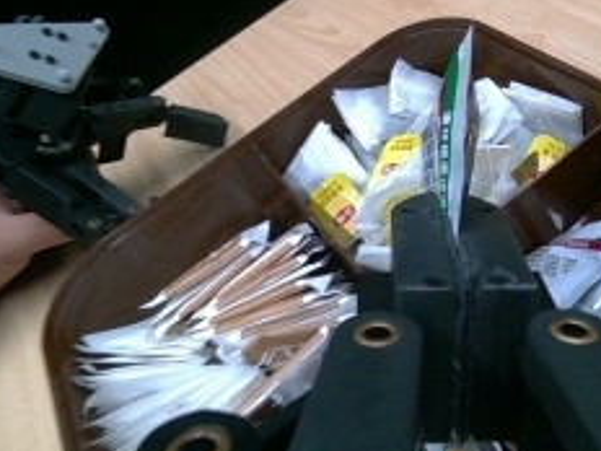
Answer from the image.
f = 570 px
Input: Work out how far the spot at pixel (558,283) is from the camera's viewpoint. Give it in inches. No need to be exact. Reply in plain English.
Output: Measured from the camera, the spot at pixel (558,283) is 8 in away.
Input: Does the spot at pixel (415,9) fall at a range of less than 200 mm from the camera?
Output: No.
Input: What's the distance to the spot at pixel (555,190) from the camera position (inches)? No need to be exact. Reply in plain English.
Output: The spot at pixel (555,190) is at a depth of 9 in.
